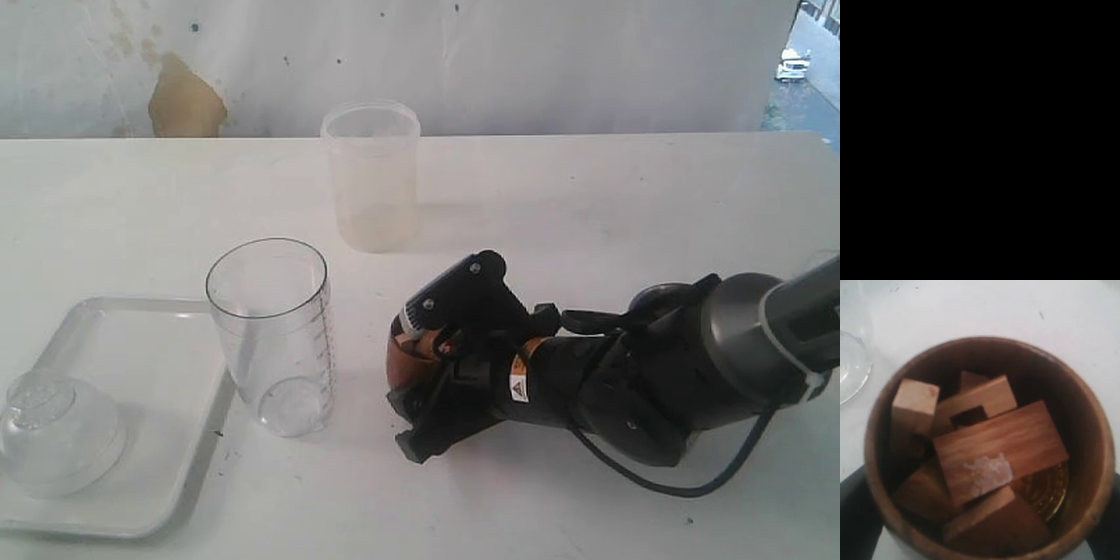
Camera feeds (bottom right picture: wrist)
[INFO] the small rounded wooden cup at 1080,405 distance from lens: 10 centimetres
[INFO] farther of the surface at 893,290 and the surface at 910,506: the surface at 893,290
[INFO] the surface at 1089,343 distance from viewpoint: 20 centimetres
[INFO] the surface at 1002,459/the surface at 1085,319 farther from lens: the surface at 1085,319
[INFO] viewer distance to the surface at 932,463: 9 centimetres
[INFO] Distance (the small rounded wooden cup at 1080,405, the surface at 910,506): 6 centimetres
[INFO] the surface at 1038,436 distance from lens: 9 centimetres
